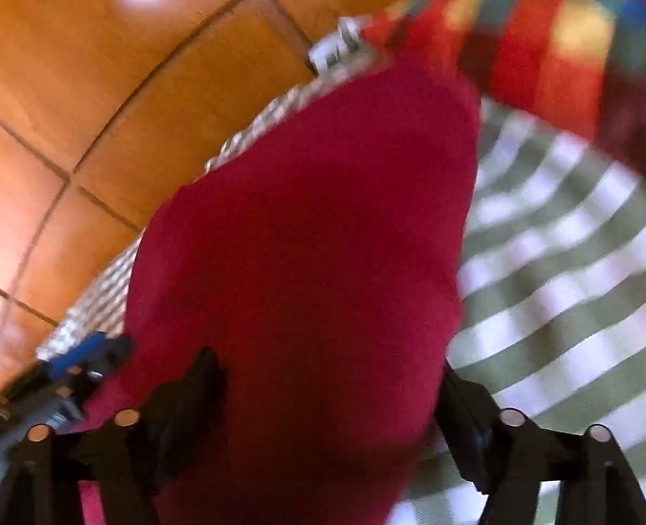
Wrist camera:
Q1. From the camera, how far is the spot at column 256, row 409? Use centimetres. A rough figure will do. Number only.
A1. 10

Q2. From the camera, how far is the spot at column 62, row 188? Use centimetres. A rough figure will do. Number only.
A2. 40

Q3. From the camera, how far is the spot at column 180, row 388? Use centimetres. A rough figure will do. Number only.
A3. 9

